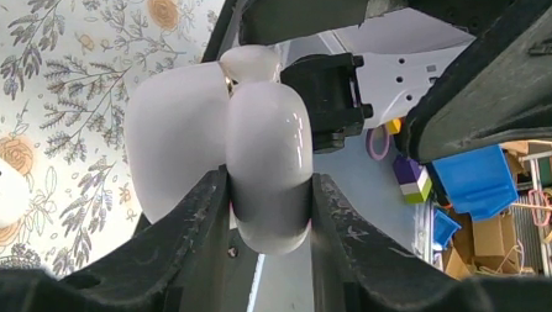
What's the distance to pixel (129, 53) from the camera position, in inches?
~18 in
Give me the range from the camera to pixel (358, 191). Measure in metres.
~0.78 m
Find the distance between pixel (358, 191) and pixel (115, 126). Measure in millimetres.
~431 mm
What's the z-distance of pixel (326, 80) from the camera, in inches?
~19 in
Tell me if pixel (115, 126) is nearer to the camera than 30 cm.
no
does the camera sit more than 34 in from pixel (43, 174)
no
